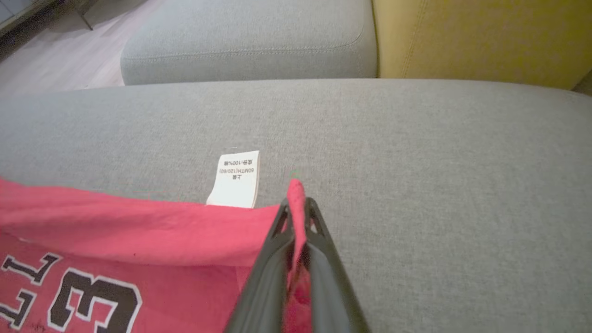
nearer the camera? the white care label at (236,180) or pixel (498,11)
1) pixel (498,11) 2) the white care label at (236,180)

2)

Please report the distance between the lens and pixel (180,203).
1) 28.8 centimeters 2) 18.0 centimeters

2)

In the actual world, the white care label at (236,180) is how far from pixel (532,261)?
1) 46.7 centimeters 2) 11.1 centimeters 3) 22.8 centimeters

3)

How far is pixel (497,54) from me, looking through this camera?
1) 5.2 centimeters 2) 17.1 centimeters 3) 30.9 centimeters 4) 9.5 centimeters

3)

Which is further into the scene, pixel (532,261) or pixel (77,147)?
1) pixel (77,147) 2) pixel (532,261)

1)

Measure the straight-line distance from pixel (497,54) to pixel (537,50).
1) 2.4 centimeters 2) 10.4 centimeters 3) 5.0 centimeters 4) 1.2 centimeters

3)

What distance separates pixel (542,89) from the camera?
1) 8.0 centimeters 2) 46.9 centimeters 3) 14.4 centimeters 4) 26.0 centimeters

4)

